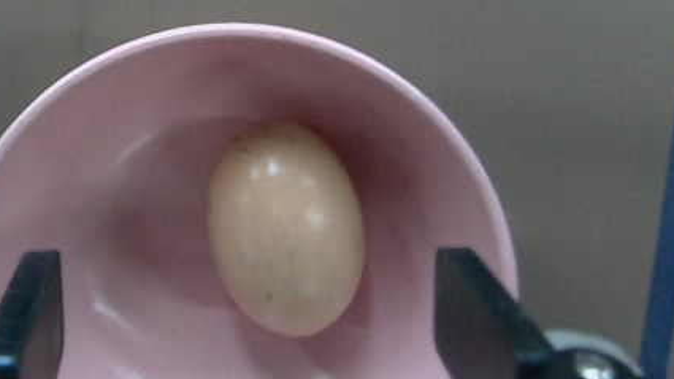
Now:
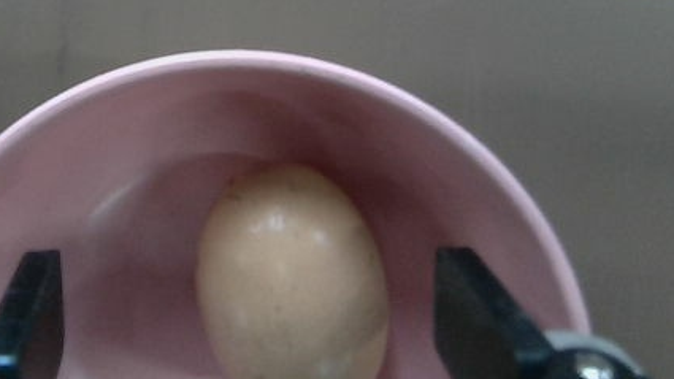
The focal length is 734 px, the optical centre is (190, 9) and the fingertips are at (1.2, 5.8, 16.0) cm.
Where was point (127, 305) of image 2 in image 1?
[142, 244]
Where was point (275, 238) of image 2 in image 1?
[273, 182]
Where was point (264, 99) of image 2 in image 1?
[258, 68]
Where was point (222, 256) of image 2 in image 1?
[229, 197]
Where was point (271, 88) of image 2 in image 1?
[265, 57]
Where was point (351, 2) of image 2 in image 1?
out of view
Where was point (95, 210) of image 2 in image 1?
[115, 163]
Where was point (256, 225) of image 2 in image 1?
[258, 172]
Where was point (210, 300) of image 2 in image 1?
[218, 232]
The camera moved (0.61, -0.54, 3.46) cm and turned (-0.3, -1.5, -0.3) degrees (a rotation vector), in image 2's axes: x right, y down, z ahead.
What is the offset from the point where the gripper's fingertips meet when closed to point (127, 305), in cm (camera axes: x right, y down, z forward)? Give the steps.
Same point in image 1: (142, 244)
Lens distortion: small
Without the rotation = (142, 244) rotated by (0.3, 1.5, 0.3) degrees = (160, 239)
Disparity in y = 239 - 305 = -66 px
Pixels from centre = 239 - 9 = 230 px
Depth = (focal length * move down - pixels from centre * move ahead) / disparity = (734 * (-0.54) - 230 * 3.46) / (-66) = (-396.36 - 795.8) / (-66) = -1192.16 / (-66) = 18.1 cm
Right of the camera = (x - centre x) * depth / focal length = (127 - 190) * 18.1 / 734 = -1.6 cm
Down from the camera = (y - centre y) * depth / focal length = (305 - 9) * 18.1 / 734 = 7.3 cm
Offset = (right, down, depth) - fingertips = (-1.6, 7.3, 18.1) - (1.2, 5.8, 16.0) = (-2.8, 1.5, 2.1) cm
If I closed now, would that point be between the fingertips? no
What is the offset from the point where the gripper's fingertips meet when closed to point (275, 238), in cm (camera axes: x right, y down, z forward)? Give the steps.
Same point in image 1: (273, 182)
Lens distortion: small
Without the rotation = (273, 182) rotated by (0.3, 1.5, 0.3) degrees = (292, 179)
Disparity in y = 179 - 238 = -59 px
Pixels from centre = 179 - 9 = 170 px
Depth = (focal length * move down - pixels from centre * move ahead) / disparity = (734 * (-0.54) - 170 * 3.46) / (-59) = (-396.36 - 588.2) / (-59) = -984.56 / (-59) = 16.7 cm
Right of the camera = (x - centre x) * depth / focal length = (275 - 190) * 16.7 / 734 = 1.9 cm
Down from the camera = (y - centre y) * depth / focal length = (238 - 9) * 16.7 / 734 = 5.2 cm
Offset = (right, down, depth) - fingertips = (1.9, 5.2, 16.7) - (1.2, 5.8, 16.0) = (0.7, -0.6, 0.7) cm
If I closed now, would that point be between the fingertips? maybe
